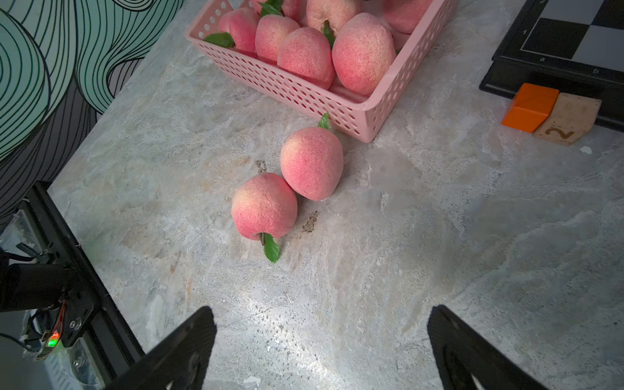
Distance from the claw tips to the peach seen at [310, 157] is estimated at 158 millimeters.
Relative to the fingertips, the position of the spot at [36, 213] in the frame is higher.
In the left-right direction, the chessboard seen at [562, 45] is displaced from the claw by 231 millimeters to the right.
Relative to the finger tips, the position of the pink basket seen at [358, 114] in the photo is higher.
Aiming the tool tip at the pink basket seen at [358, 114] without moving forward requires 41 millimeters to the right and 55 millimeters up.
